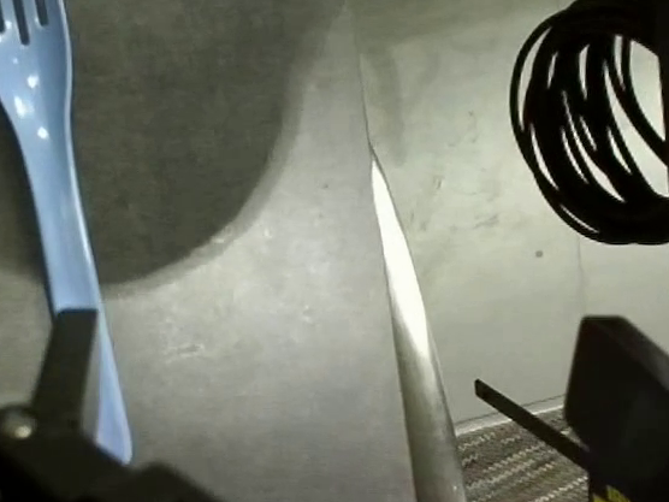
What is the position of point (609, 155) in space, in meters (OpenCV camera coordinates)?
(0.170, -0.060, 0.599)

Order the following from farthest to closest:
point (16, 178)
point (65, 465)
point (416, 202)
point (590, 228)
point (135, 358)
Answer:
point (416, 202), point (590, 228), point (135, 358), point (16, 178), point (65, 465)

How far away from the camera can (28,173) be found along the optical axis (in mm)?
268

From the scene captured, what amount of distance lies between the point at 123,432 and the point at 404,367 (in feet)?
0.38

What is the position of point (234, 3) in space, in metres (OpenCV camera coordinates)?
(-0.032, -0.079, 0.280)

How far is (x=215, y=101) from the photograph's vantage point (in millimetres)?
284

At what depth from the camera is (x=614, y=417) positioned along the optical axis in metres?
0.16

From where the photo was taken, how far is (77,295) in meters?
0.28

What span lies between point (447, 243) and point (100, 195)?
44.30 inches

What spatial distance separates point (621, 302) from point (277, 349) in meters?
1.28

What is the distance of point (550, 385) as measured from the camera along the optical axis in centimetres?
149.2

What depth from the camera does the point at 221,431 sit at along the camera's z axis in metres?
0.31

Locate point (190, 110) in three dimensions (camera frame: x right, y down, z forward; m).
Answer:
(-0.046, -0.046, 0.282)

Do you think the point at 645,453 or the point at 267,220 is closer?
the point at 645,453

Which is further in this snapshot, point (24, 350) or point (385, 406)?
point (385, 406)

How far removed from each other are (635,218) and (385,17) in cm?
80.2

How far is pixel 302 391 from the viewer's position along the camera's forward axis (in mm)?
314

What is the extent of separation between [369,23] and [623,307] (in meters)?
0.62

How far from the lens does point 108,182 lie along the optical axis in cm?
27.8

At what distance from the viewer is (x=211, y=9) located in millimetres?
278

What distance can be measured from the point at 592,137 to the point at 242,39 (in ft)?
1.22

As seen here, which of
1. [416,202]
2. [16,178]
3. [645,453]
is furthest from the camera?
[416,202]

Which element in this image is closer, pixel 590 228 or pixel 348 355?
pixel 348 355
